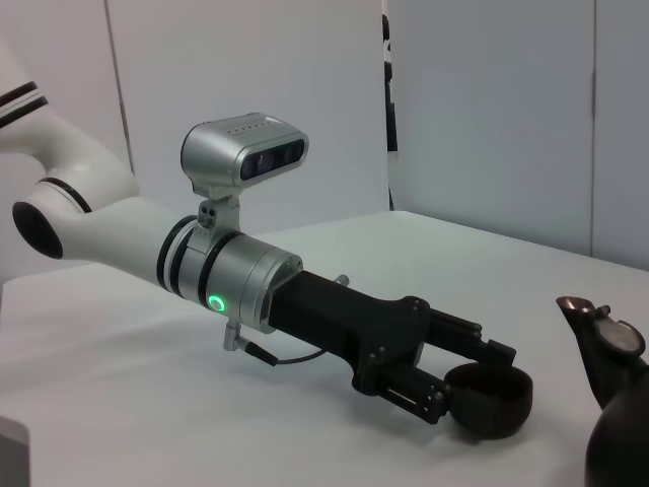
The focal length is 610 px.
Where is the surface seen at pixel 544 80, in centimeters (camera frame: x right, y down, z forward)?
(24.3, -18.8, 70.8)

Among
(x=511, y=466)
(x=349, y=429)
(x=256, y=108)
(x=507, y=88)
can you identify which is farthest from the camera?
(x=256, y=108)

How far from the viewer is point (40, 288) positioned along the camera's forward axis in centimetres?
72.4

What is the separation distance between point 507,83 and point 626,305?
0.33 m

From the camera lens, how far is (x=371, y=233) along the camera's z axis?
88.2 cm

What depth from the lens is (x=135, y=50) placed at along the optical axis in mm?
786

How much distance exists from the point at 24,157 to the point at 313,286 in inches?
21.02

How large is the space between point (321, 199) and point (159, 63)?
0.31m

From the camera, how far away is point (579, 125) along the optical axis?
0.68 m

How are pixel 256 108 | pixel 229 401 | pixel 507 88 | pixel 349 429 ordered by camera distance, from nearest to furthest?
1. pixel 349 429
2. pixel 229 401
3. pixel 507 88
4. pixel 256 108

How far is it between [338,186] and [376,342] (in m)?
0.63

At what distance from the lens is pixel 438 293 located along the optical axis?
0.61 metres

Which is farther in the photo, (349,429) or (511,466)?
(349,429)

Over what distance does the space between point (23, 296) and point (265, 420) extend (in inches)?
17.07

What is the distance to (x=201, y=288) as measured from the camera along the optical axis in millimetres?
406

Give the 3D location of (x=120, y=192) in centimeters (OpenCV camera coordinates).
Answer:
(-15.2, -3.8, 44.4)

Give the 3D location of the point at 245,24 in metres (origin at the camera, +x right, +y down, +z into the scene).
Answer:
(-0.116, -0.300, 0.842)

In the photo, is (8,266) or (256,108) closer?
(8,266)

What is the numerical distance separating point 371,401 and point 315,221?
1.883 ft

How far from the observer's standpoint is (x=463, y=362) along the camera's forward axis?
1.507ft

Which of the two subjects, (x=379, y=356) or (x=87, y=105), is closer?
(x=379, y=356)

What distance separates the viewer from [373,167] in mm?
987

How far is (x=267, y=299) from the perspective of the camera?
15.42 inches
